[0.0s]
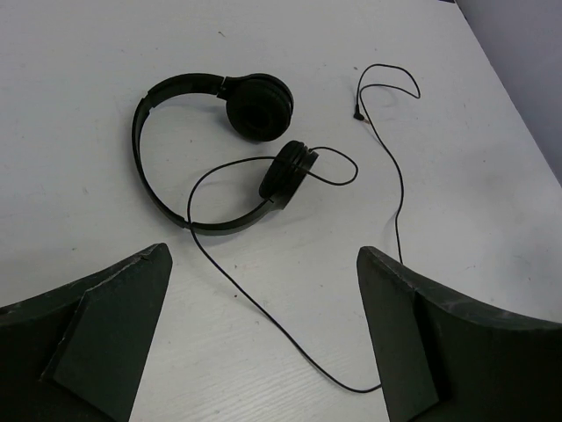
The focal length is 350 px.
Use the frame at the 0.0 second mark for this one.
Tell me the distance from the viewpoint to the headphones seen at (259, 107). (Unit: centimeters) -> approx. 35 centimetres
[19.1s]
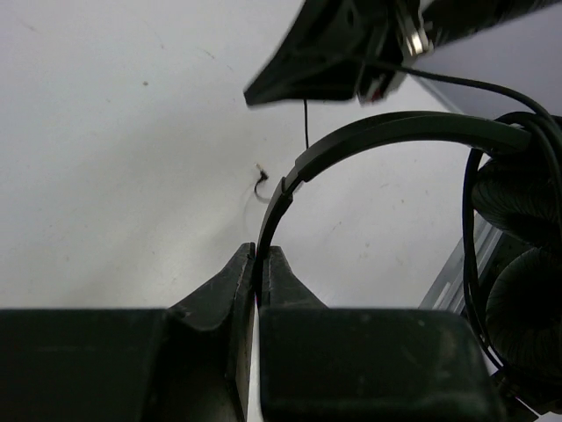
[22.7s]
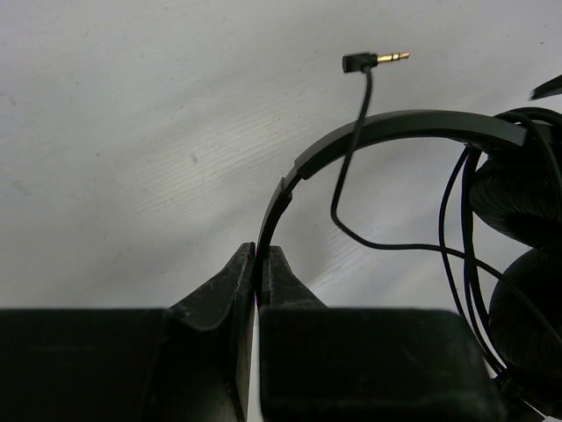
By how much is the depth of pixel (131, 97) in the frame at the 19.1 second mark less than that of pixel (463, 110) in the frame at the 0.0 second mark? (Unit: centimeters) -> 13 centimetres
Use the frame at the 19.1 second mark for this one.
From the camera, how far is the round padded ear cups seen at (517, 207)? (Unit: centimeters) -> approx. 13 centimetres
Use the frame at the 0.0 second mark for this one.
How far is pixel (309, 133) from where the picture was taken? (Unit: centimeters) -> approx. 43 centimetres
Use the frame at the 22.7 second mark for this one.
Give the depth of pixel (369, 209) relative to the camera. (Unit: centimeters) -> approx. 32 centimetres
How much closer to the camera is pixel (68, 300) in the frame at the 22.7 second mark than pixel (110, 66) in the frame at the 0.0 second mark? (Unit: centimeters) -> 10 centimetres
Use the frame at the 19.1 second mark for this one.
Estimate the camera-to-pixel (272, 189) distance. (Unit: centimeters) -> approx. 47 centimetres
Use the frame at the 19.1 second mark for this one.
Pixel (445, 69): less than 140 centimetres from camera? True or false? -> true
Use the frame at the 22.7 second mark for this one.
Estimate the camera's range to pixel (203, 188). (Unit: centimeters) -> approx. 28 centimetres
